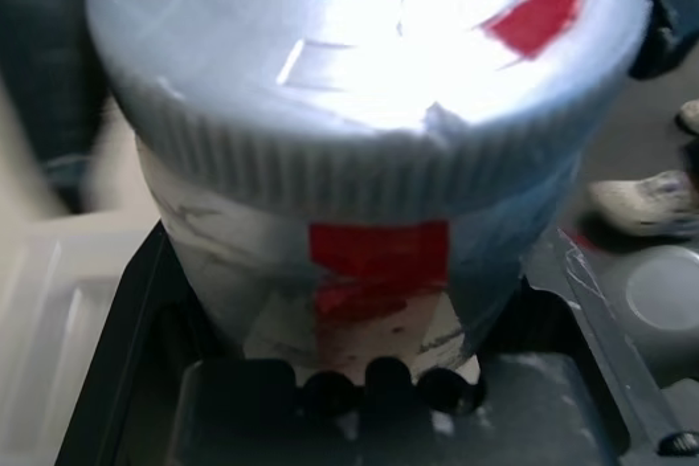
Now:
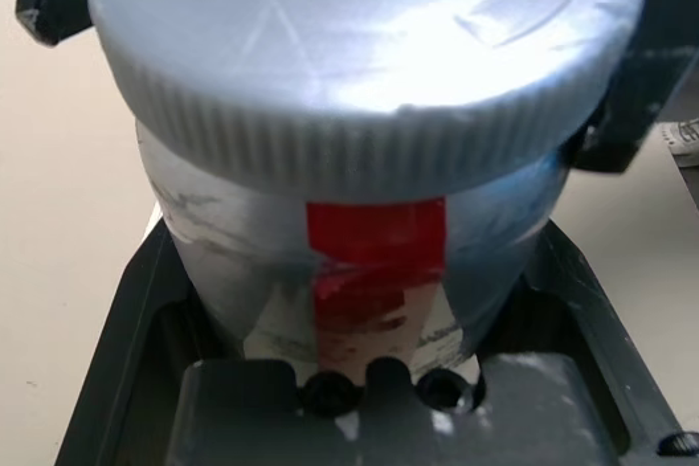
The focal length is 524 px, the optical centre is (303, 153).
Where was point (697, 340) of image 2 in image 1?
hidden
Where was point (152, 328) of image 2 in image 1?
on the gripper
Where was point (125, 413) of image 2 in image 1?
on the gripper
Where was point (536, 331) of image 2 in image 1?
on the gripper
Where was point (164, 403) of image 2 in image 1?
on the gripper
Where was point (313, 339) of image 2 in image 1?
on the gripper
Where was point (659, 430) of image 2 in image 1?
on the gripper
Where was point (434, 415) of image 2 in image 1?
on the gripper
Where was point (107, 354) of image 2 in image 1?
on the gripper
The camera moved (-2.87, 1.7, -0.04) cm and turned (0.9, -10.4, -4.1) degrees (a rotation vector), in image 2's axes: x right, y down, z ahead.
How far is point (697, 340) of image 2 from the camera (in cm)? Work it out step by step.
Same point in image 1: hidden, so can't triangulate
Depth ≈ 20.8 cm
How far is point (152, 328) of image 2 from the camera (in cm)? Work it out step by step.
Same point in image 1: it moves with the camera, so can't triangulate
Depth ≈ 7.9 cm
